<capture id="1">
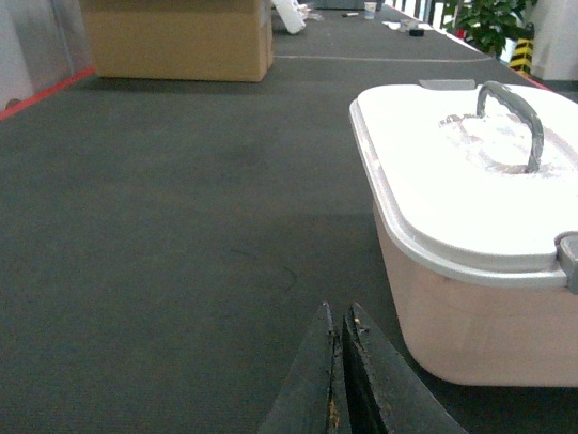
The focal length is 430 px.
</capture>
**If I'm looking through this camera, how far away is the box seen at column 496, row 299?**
0.263 m

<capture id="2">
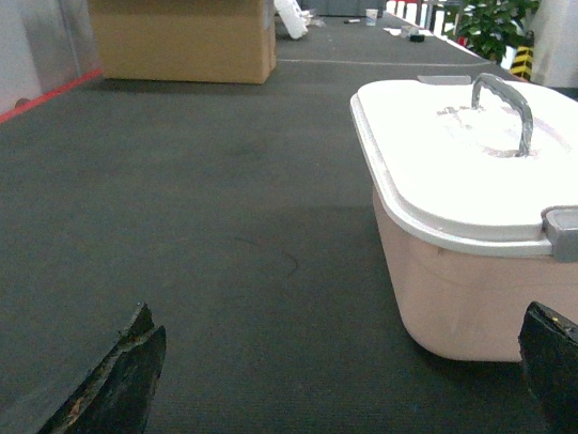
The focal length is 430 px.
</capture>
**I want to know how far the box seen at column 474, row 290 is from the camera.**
0.289 m

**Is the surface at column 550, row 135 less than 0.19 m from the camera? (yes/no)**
No

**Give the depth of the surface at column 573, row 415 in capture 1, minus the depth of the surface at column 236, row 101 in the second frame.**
-0.737 m

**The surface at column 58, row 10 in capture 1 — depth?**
1.185 m

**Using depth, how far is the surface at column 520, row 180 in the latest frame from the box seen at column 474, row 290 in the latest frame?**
0.084 m

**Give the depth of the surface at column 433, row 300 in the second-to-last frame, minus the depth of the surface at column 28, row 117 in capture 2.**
-0.639 m

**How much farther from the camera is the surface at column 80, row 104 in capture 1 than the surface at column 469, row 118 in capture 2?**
0.597 m

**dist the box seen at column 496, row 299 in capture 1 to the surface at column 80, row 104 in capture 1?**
1.010 m

